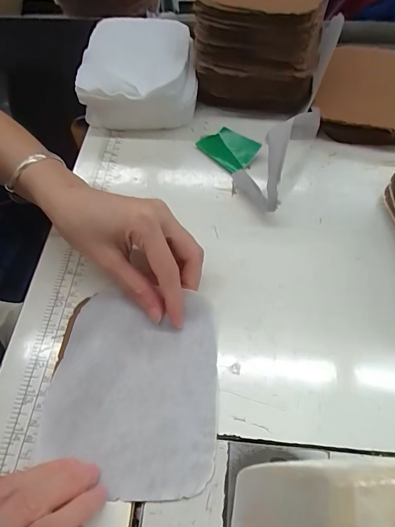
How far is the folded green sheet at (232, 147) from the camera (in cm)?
38.3
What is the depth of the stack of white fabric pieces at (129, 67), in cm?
42.0
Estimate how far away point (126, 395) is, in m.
0.259
